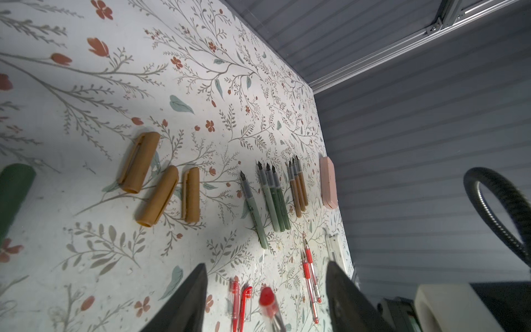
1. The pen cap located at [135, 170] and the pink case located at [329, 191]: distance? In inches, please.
Roughly 21.0 in.
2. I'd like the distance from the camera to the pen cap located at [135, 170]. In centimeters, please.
I'd say 16.0 cm.
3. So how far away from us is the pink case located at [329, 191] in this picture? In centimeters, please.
The depth is 58.5 cm.
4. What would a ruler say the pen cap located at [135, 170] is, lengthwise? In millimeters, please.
About 56 mm, I think.
